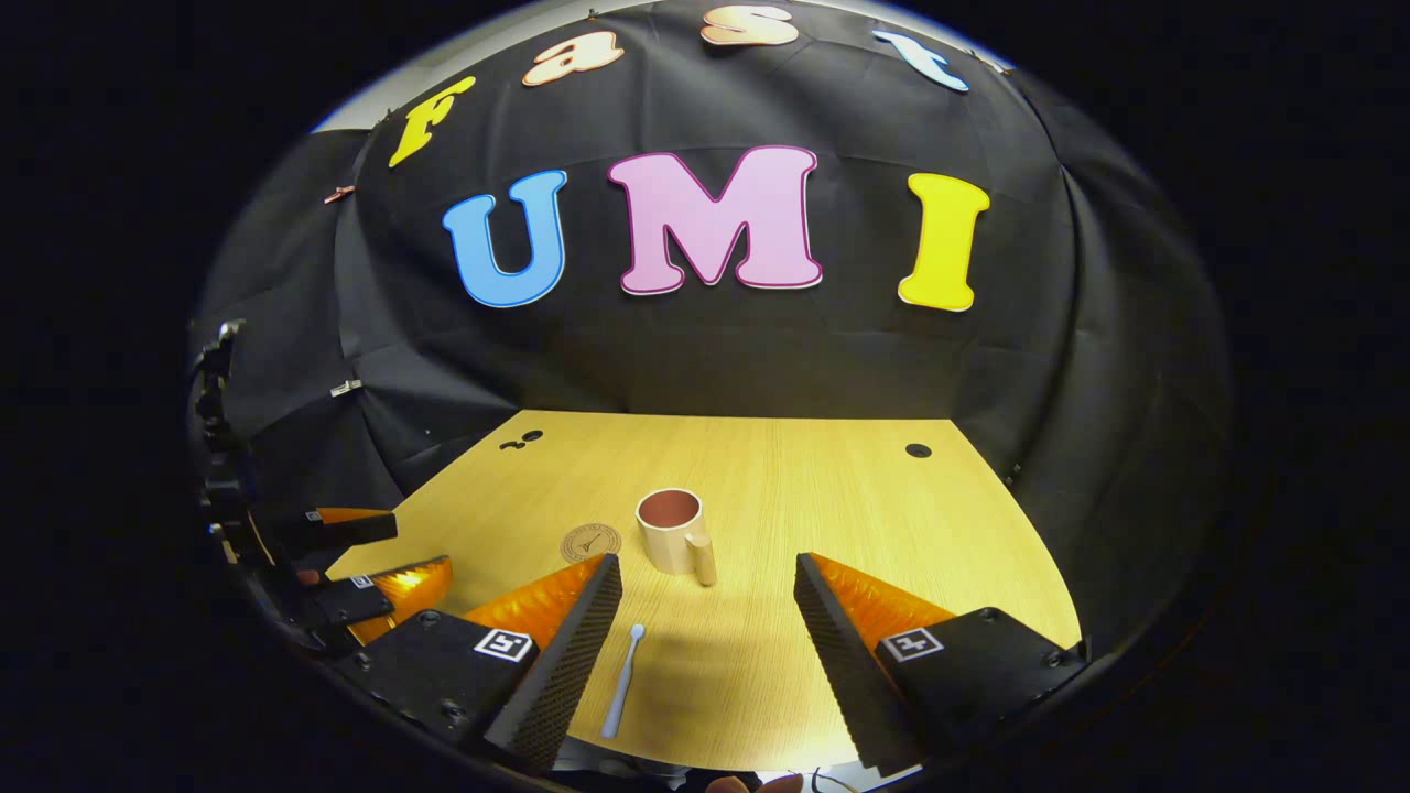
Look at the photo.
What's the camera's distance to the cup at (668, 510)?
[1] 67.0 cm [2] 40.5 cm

[2] 40.5 cm

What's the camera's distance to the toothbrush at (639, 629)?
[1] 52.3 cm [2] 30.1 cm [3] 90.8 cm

[2] 30.1 cm

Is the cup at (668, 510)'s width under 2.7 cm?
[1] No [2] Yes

[1] No

